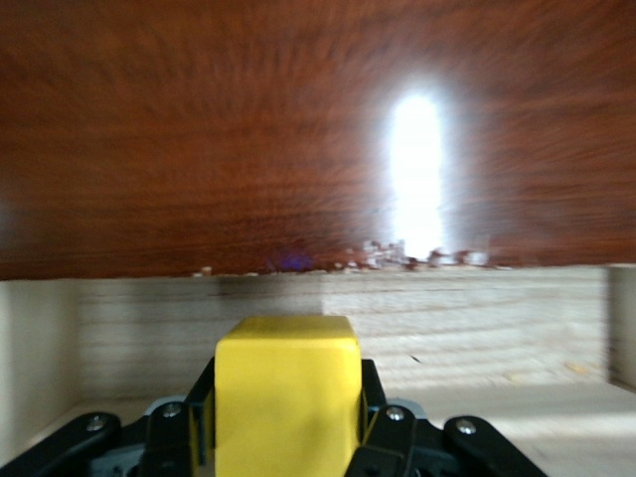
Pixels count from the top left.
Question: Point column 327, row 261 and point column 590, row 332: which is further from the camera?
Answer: point column 590, row 332

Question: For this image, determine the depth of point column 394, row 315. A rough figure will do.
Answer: 221 millimeters

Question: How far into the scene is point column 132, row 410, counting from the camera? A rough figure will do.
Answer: 204 millimeters

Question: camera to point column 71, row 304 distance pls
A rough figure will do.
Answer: 209 millimeters

